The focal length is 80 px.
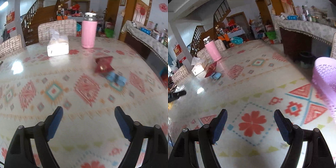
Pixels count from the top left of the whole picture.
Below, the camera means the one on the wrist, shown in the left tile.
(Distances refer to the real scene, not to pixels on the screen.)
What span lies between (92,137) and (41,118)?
12.2 centimetres

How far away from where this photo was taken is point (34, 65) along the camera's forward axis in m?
0.28

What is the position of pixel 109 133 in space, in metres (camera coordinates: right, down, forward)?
(0.055, 0.107, 0.142)

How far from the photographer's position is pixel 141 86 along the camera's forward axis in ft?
0.75

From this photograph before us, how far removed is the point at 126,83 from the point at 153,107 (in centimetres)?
13.1

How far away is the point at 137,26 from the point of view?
39.01 inches

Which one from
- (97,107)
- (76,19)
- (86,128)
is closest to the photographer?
(86,128)

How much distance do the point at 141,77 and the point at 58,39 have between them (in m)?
0.38

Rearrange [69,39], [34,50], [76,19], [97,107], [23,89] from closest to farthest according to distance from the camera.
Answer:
[97,107]
[23,89]
[34,50]
[69,39]
[76,19]

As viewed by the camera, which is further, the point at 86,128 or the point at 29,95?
the point at 29,95

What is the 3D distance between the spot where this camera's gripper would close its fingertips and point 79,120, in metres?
0.06

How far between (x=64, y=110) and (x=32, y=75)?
18.3 cm

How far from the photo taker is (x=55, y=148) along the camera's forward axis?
0.12 m

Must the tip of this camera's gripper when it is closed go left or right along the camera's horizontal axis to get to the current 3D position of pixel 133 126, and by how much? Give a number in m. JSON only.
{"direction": "right", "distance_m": 0.042}

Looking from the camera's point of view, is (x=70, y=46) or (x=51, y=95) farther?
(x=70, y=46)

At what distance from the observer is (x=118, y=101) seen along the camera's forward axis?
0.19 meters

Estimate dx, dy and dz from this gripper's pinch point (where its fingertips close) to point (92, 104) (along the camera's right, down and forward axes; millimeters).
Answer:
(11, 12, 58)

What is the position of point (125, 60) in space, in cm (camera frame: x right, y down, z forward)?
(19.5, -11.5, 32.9)

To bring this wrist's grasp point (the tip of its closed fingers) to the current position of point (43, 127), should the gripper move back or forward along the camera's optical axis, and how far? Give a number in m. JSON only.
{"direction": "back", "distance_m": 0.064}

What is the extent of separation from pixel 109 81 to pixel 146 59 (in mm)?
1814

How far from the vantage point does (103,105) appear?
0.612 feet

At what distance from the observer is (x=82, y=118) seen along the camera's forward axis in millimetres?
165

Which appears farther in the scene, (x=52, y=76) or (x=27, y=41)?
(x=27, y=41)

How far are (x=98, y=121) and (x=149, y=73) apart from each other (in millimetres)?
339

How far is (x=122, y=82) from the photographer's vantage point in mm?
217

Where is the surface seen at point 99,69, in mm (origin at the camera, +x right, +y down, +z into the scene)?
(47, -43, 234)

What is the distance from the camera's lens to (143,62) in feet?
1.12
